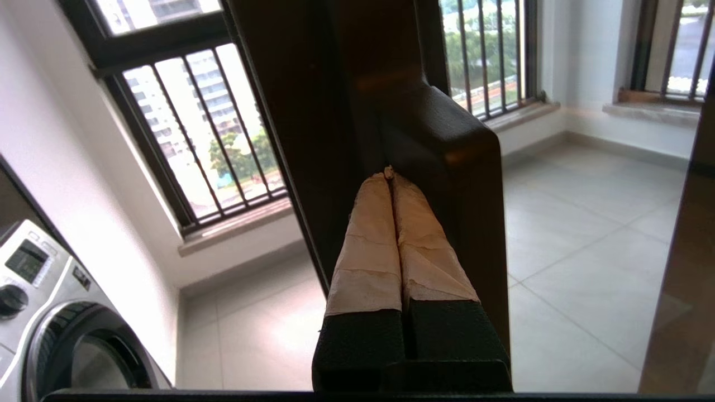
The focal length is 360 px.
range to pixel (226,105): 1.70 meters.
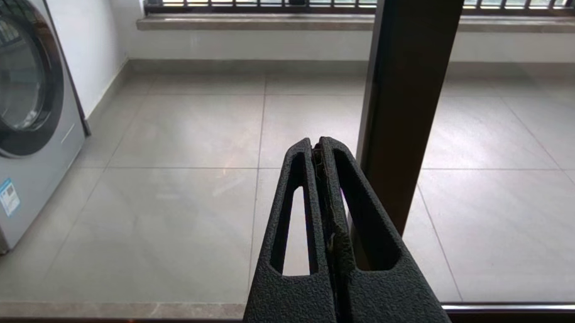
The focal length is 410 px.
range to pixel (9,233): 1.19 meters.
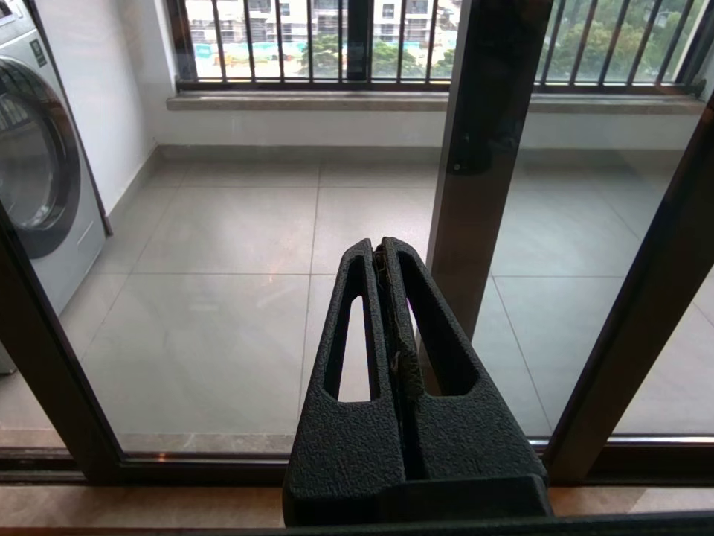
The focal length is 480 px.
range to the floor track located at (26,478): 0.98 meters.
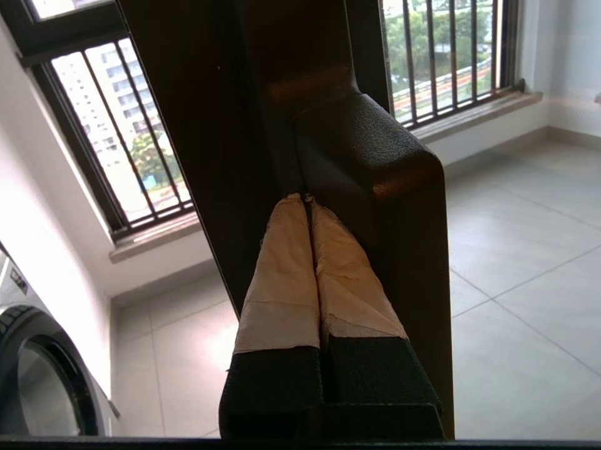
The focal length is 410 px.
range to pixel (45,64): 1.45 meters.
